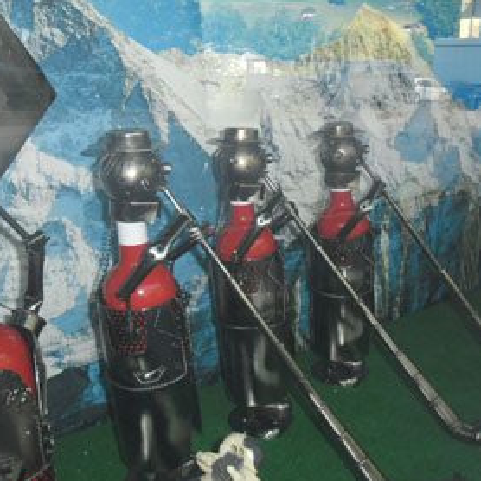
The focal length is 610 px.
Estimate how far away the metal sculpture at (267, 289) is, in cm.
77.4
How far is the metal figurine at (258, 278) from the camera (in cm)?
77.4
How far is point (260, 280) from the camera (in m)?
0.724
